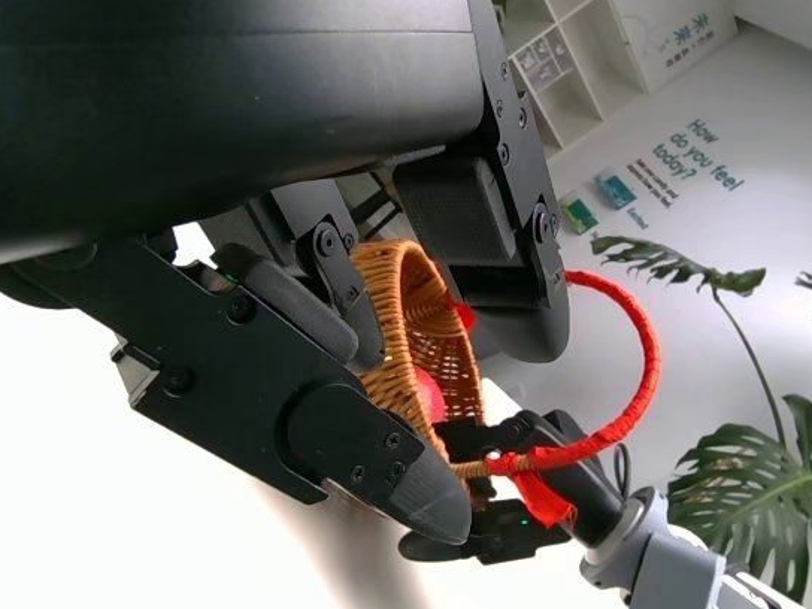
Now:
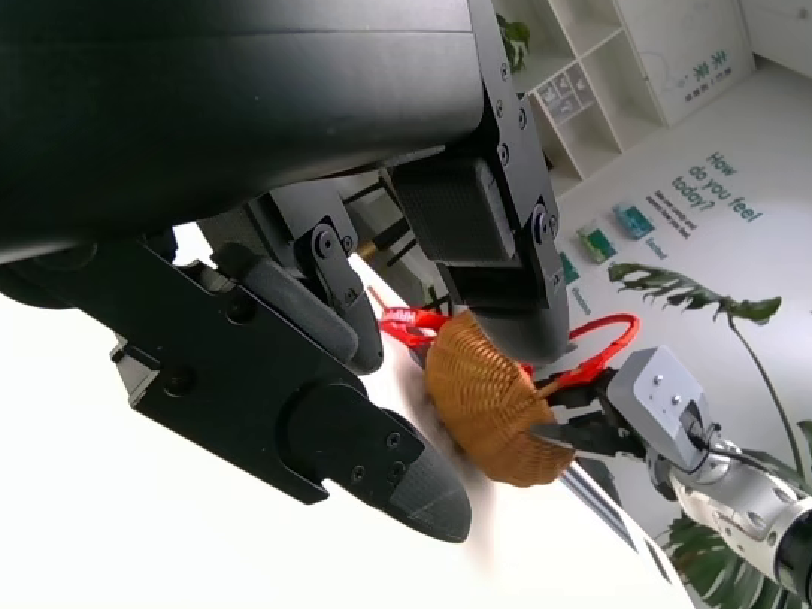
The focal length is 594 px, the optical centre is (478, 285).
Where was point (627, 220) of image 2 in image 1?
[608, 189]
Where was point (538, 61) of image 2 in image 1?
[516, 26]
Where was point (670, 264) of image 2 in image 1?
[653, 235]
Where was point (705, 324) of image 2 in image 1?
[689, 296]
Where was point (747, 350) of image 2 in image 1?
[731, 322]
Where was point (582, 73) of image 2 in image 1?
[561, 38]
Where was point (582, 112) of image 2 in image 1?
[562, 78]
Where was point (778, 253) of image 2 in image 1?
[759, 221]
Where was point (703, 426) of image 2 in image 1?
moved
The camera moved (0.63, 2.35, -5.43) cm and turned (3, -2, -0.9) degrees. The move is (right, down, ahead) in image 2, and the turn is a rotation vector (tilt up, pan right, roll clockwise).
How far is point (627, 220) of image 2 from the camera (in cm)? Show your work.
In image 1: (608, 189)
Lens distortion: small
Corrected for the turn = (608, 189) rotated by (-3, 2, 0.9) degrees = (630, 222)
Shift in x = 630 - 627 = 3 px, too small to triangulate
Depth by eye: about 385.2 cm
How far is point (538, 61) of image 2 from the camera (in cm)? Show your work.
In image 1: (516, 26)
Lens distortion: small
Corrected for the turn = (516, 26) rotated by (-3, 2, 0.9) degrees = (540, 62)
Shift in x = 540 - 538 = 2 px, too small to triangulate
Depth by eye: about 406.6 cm
